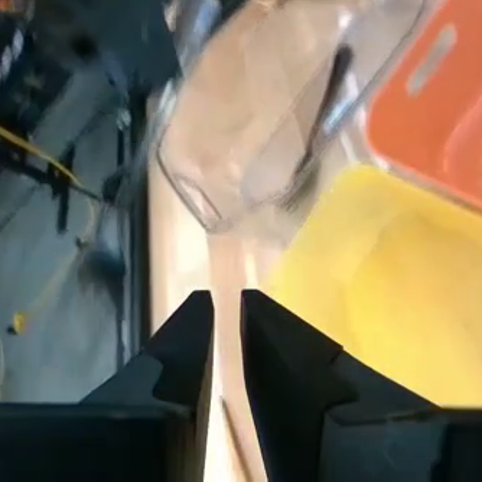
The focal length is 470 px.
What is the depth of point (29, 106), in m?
3.946
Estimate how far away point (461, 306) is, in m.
0.297
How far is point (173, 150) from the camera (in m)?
0.632
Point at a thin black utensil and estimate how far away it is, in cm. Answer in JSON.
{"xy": [302, 185], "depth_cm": 43.7}
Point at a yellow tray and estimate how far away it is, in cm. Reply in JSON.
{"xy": [469, 309], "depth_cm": 29.2}
